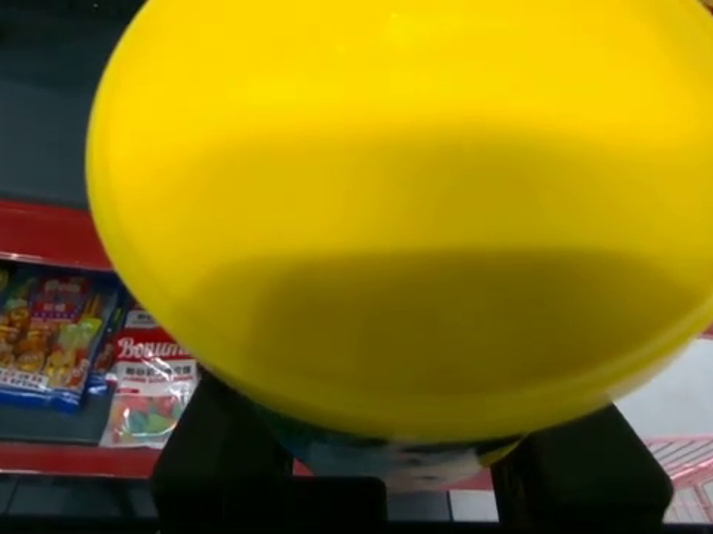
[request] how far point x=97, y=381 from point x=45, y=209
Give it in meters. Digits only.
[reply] 0.401
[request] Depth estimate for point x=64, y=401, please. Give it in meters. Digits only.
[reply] 0.611
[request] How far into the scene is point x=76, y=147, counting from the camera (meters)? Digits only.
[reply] 0.370
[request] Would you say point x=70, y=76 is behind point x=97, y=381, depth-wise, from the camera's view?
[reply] nope
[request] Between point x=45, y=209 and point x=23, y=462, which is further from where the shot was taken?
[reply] point x=23, y=462
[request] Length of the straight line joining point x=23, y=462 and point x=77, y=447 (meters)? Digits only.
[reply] 0.066
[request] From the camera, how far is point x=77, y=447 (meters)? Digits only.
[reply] 0.600
